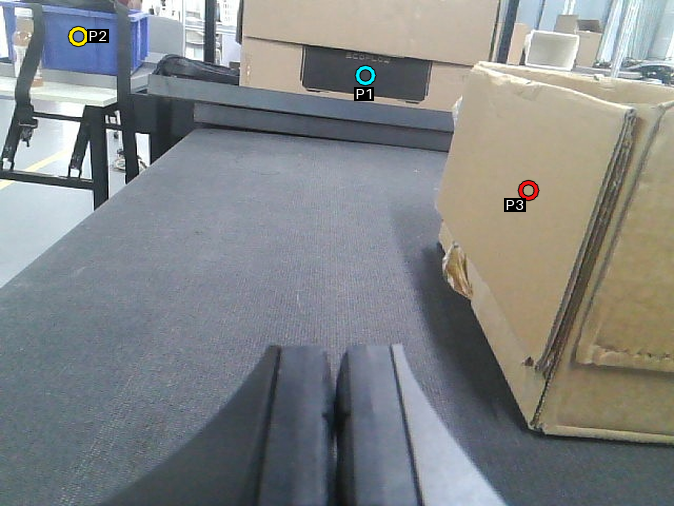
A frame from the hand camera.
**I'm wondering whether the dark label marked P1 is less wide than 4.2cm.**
no

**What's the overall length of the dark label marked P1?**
approximately 23.7cm

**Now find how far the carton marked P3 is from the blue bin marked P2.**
approximately 130.8cm

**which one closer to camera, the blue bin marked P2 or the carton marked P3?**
the carton

